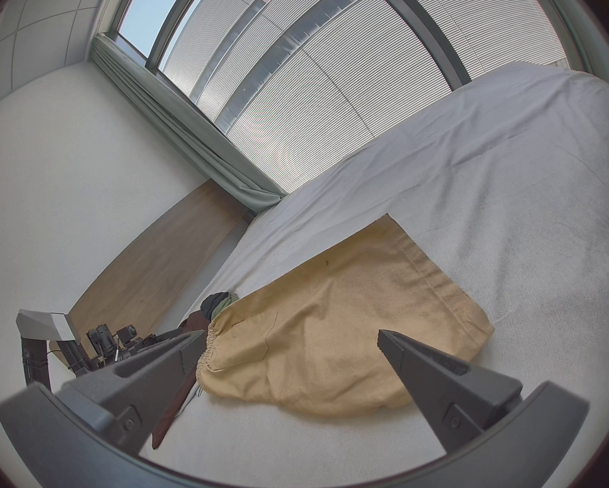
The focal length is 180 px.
How far is the surface at (309, 92) from me, looking through this camera (inches)? Digits only.
Answer: 34.9
whats closer to the camera the surface at (258, 226) or the surface at (334, 271)
Answer: surface at (334, 271)
Depth of the surface at (457, 286) from the viewer (inches)? Digits only.
Answer: 6.4
Compute the norm of the vector from the surface at (258, 226) to the surface at (309, 92). (in inches) Digits only.
Answer: 33.8
Distance of the surface at (223, 251) from the lens (inches)? Digits only.
Answer: 45.6
The surface at (182, 237) vs the surface at (254, 216), which is nearer the lens?
Answer: surface at (182, 237)
How far are the surface at (334, 271) and the surface at (457, 286) from each other (inches)? Digits only.
Answer: 7.7
